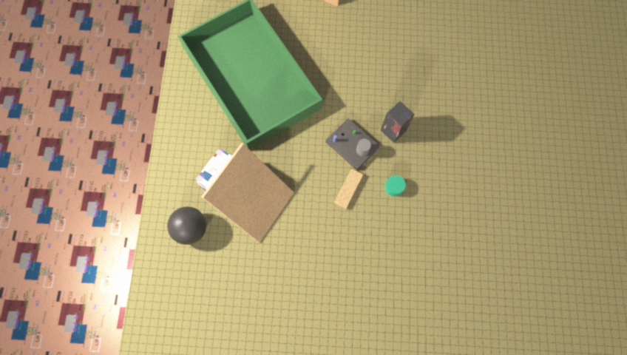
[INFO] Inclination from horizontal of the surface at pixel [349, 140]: 0°
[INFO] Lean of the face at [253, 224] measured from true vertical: 43°
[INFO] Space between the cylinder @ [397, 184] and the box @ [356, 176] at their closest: 4.4 cm
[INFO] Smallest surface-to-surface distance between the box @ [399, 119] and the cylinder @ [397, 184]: 7.1 cm
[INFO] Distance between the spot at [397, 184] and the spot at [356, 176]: 7.6 cm
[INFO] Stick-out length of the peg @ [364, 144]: 2.8 cm
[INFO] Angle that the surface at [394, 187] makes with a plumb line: 90°
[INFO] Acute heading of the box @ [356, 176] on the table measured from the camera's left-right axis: 63°
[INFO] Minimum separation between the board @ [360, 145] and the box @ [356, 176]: 0.5 cm
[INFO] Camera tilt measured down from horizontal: 73°
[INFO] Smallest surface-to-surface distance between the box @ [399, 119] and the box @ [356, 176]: 9.0 cm
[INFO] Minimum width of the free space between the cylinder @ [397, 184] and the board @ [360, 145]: 5.5 cm
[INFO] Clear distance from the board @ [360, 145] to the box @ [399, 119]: 2.7 cm
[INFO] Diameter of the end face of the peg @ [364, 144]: 2.4 cm
